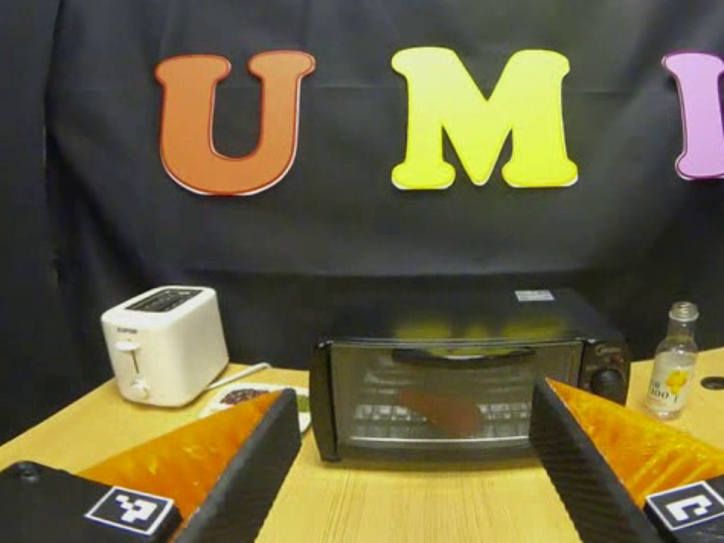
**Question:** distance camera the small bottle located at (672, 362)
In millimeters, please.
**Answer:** 511mm

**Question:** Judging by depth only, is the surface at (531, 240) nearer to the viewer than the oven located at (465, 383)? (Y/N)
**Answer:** N

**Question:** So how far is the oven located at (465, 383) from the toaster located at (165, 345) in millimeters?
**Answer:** 393mm

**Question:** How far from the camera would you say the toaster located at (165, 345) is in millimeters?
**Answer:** 619mm

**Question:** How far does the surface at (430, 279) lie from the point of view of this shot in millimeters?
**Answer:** 830mm

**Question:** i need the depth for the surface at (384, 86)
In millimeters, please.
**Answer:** 785mm

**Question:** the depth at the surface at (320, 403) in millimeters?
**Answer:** 500mm

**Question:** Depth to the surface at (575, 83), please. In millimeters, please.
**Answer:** 761mm

